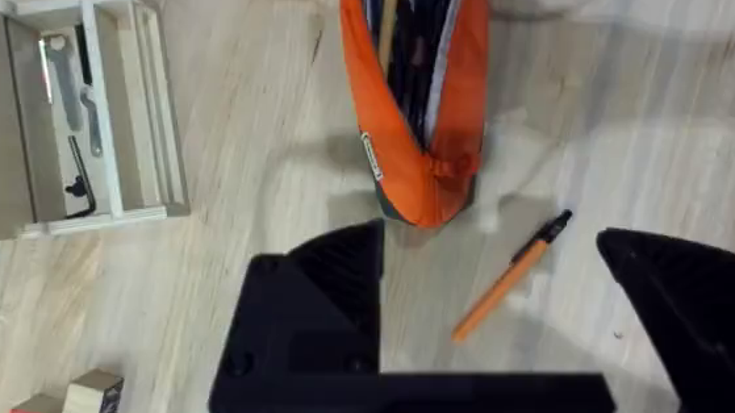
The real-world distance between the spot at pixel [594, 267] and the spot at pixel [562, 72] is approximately 17 centimeters.
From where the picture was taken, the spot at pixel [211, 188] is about 42 centimeters away.
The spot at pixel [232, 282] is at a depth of 42 centimeters.
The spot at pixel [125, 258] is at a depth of 43 centimeters.
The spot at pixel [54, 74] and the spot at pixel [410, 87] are 31 centimeters apart.
